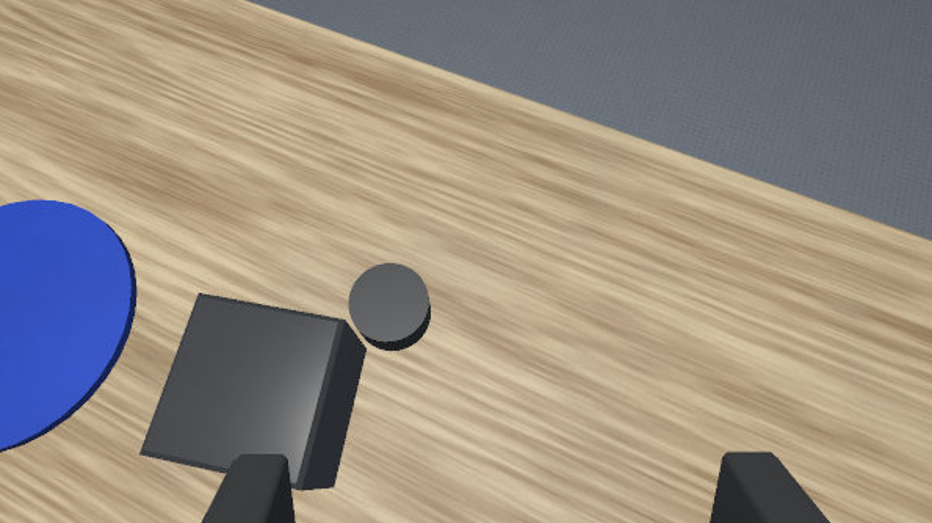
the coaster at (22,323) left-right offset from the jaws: left: 15.1 cm
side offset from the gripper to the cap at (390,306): left: 2.5 cm
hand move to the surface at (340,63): left: 5.1 cm / up: 5.6 cm / forward: 17.0 cm
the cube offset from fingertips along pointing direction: 4.6 cm
